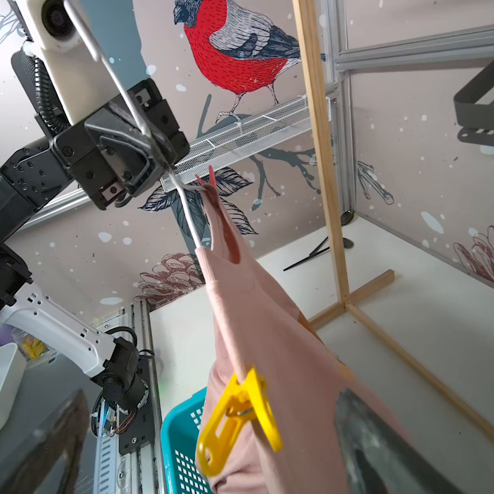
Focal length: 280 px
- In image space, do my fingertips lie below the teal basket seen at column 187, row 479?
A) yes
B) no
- B
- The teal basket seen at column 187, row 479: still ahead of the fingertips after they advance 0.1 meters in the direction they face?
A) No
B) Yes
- B
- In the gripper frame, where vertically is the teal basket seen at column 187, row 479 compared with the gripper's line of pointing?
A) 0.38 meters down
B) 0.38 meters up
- A
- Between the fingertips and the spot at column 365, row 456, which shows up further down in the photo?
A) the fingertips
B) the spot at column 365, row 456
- B
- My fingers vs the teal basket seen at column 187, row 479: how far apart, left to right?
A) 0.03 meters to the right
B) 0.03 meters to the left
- B
